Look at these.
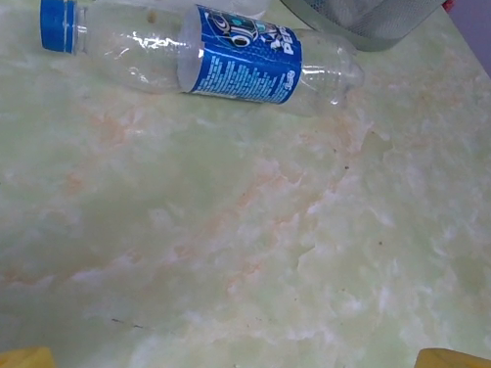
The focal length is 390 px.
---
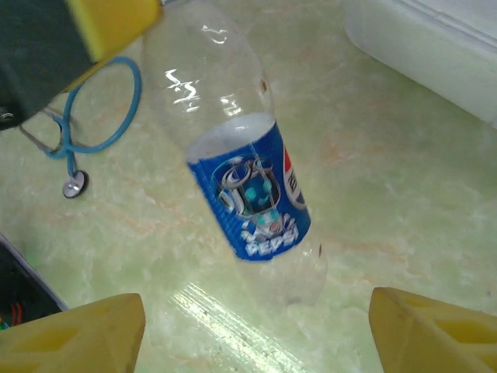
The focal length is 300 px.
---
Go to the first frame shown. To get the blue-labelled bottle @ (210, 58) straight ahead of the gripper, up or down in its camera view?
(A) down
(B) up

(B) up

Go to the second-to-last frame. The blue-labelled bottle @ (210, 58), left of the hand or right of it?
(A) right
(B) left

(B) left

